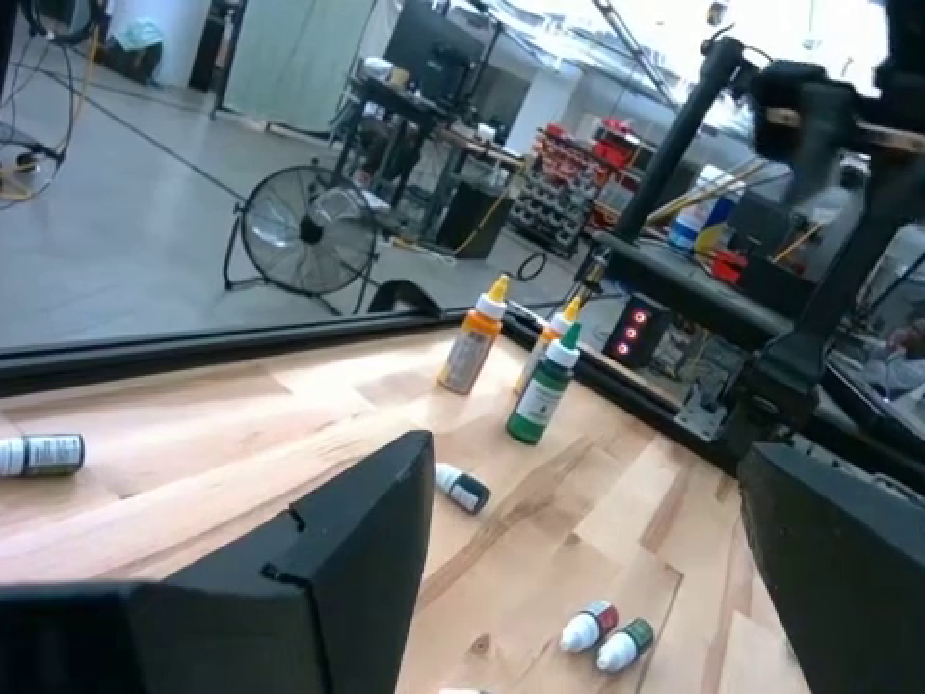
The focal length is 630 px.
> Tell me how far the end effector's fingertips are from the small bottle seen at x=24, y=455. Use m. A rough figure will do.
0.32 m
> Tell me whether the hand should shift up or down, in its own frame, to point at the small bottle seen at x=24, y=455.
down
